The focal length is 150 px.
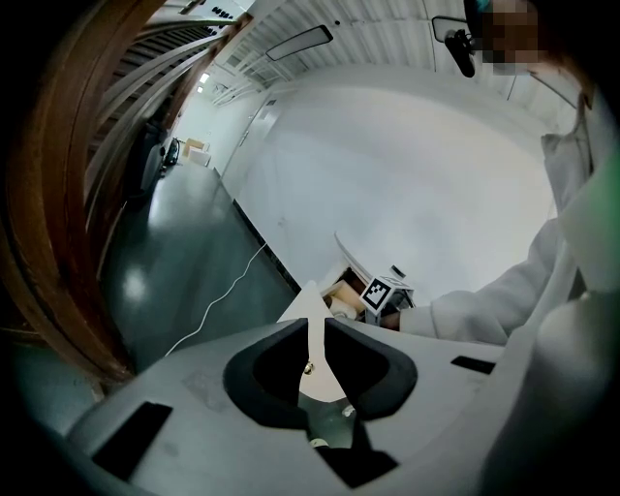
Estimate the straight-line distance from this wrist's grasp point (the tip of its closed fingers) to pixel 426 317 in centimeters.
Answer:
21.1

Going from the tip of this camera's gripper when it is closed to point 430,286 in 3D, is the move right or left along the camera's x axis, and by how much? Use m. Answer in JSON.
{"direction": "right", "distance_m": 0.684}

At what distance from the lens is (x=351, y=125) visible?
1.050m

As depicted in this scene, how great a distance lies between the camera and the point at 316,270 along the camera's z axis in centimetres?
116.5

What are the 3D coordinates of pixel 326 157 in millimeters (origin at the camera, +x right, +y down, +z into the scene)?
(122, -805, 1175)

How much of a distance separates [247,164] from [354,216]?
1940 millimetres

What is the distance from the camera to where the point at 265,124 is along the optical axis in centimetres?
183.6

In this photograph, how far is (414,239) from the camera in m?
0.789

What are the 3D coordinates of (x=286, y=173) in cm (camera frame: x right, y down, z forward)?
(-28.5, -79.1, 144.8)

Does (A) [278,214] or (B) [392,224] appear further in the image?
(A) [278,214]

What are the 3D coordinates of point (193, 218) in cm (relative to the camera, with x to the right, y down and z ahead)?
(-123.7, -30.7, 125.3)

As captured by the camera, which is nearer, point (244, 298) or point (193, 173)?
point (244, 298)

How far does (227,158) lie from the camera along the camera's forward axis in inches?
100.22

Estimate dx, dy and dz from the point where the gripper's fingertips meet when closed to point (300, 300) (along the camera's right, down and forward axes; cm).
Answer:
(-3.2, 5.0, 16.7)

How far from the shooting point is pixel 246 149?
2.068 m

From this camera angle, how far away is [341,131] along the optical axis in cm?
110.3

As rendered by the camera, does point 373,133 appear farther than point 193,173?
No

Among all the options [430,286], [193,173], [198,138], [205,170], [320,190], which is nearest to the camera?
[430,286]

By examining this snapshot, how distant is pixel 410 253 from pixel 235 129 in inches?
158.84

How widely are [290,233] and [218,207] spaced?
1.194 meters

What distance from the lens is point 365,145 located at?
978mm

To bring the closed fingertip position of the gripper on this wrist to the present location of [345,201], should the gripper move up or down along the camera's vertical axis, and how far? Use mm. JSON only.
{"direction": "up", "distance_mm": 401}

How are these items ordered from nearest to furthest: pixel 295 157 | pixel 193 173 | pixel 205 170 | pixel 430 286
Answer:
1. pixel 430 286
2. pixel 295 157
3. pixel 193 173
4. pixel 205 170

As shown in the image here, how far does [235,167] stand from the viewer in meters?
2.224

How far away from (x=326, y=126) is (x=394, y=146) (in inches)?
28.86

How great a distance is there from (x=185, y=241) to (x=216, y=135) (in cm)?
501.1

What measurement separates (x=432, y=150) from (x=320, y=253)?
1.112m
